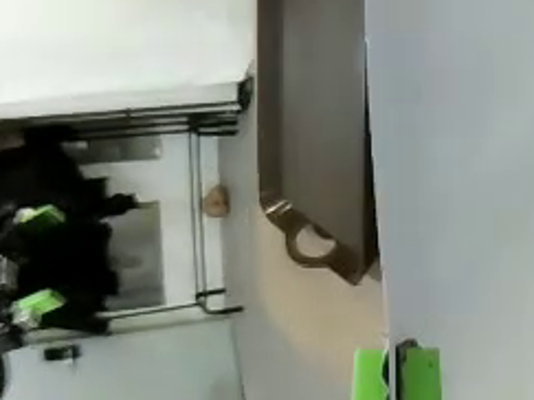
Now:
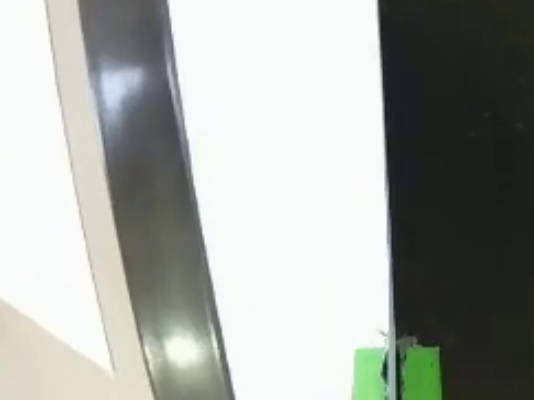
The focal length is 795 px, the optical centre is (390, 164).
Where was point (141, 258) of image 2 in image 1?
out of view
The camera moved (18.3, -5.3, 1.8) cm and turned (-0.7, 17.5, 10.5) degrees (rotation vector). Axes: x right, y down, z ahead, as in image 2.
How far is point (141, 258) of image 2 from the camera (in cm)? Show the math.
Match in image 1: out of view, so can't triangulate
Depth ≈ 30.2 cm
